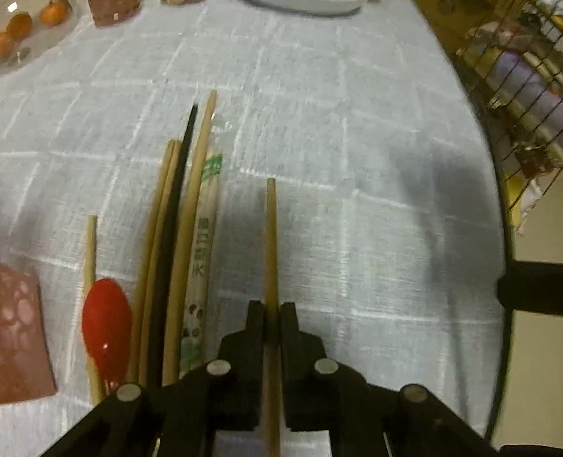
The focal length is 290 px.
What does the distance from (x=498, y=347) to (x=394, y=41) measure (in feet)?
1.065

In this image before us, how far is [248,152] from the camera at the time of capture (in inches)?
6.93

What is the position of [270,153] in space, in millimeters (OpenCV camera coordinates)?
(-7, -47, 178)

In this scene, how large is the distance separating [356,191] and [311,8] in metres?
0.218

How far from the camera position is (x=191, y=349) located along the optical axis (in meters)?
0.124

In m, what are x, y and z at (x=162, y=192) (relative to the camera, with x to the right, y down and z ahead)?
(-0.067, -0.021, 0.154)

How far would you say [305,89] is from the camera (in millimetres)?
206

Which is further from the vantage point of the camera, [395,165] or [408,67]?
[408,67]

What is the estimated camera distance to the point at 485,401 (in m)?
0.138

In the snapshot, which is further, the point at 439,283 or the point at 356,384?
the point at 439,283

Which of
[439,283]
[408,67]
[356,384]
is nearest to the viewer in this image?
[356,384]

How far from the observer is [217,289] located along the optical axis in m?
0.142

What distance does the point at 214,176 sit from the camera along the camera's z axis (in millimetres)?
162

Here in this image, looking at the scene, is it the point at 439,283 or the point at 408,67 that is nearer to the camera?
the point at 439,283

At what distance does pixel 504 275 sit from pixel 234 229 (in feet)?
0.459

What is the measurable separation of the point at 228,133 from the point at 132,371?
151mm

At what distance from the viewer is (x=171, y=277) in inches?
5.36

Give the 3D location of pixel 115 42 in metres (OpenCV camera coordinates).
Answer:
(-0.158, -0.183, 0.204)

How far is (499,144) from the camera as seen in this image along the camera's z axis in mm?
360

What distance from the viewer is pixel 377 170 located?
189 mm

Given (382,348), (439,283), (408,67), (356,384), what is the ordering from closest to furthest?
(356,384)
(382,348)
(439,283)
(408,67)

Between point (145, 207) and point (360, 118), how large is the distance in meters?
0.164
